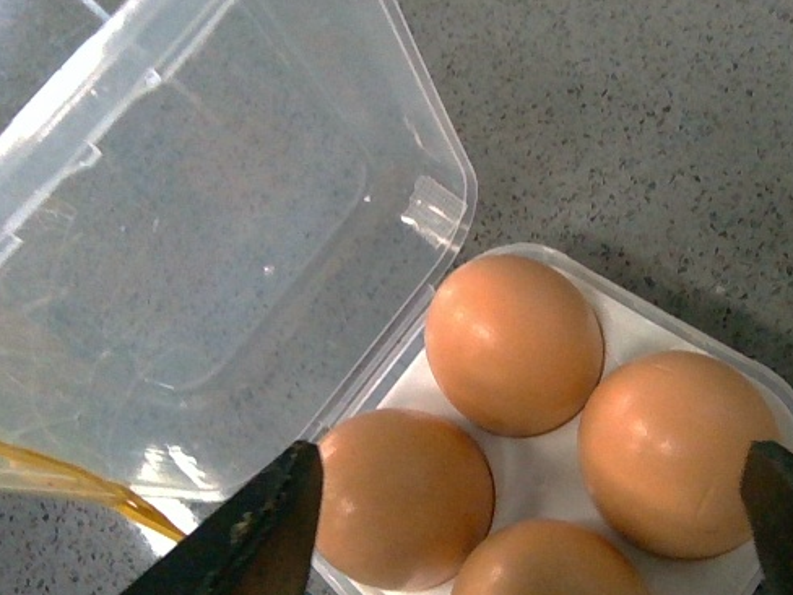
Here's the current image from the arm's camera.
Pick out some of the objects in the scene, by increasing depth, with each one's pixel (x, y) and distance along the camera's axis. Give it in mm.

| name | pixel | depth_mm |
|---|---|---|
| orange ball | [665, 439] | 119 |
| orange ball | [408, 496] | 138 |
| orange ball | [511, 342] | 141 |

